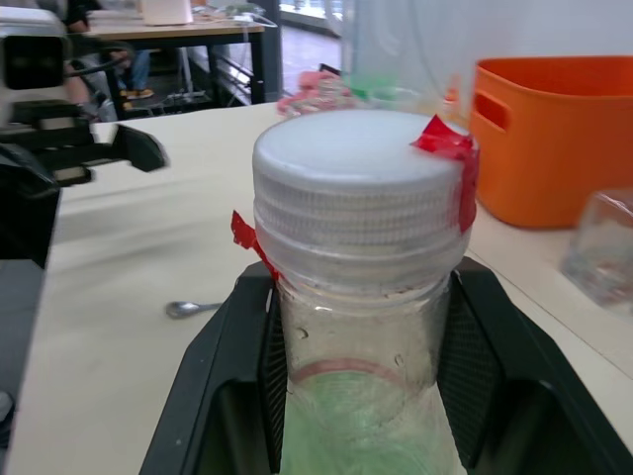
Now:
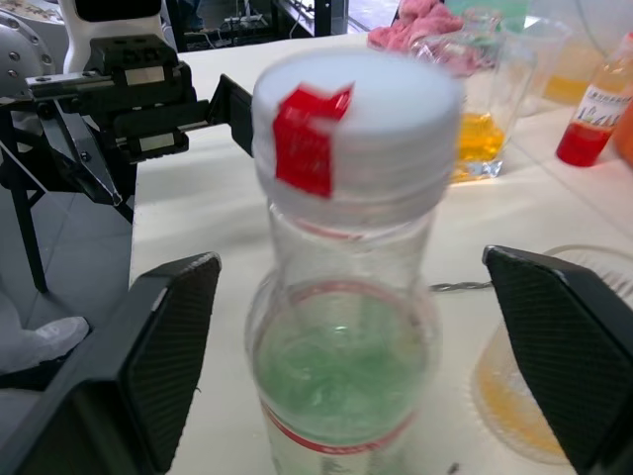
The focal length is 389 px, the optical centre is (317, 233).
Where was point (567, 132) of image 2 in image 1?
hidden
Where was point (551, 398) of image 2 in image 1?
on the gripper
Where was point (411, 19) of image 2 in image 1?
[307, 90]
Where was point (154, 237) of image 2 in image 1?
[66, 269]
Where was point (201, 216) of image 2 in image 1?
[112, 250]
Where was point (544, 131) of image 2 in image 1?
hidden
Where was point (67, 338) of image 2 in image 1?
out of view
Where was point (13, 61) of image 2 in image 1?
out of view
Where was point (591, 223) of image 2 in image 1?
hidden
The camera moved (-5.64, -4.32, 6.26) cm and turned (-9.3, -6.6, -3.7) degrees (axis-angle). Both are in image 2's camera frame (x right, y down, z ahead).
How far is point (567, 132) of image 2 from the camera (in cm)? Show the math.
In image 1: hidden, so can't triangulate
Depth ≈ 38.8 cm
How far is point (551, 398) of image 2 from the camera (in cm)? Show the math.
In image 1: it moves with the camera, so can't triangulate
Depth ≈ 7.6 cm
